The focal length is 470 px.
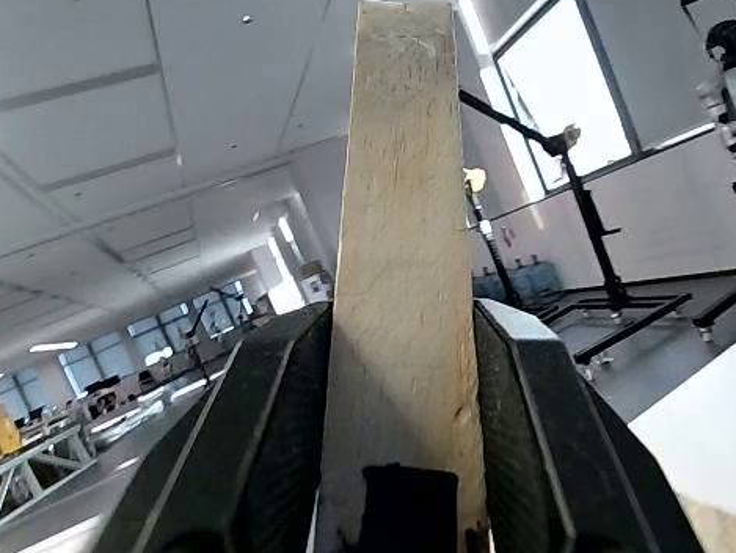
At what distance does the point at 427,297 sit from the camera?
9.2cm

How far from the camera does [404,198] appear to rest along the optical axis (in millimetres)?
104

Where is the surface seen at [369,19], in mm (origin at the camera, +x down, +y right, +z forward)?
(-74, 1, 137)

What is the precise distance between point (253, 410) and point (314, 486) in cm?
2.3

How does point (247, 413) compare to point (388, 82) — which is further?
point (388, 82)

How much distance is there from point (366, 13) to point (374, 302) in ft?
0.337

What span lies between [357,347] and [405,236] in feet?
0.090

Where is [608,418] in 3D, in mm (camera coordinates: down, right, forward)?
(18, 31, 58)

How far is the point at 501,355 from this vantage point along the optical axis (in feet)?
0.236

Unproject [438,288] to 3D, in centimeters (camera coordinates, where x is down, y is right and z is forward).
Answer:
(0.2, 1.4, 9.3)

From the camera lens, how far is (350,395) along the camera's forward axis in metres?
0.082

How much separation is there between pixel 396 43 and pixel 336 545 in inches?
4.46

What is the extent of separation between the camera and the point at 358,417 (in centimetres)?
8.1

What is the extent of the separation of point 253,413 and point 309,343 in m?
0.019

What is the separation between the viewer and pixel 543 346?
0.069 metres

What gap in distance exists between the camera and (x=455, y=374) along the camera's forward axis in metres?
0.081

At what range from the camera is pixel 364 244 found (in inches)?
3.91

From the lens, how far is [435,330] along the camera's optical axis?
8.7 cm

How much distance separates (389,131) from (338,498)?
0.079 m
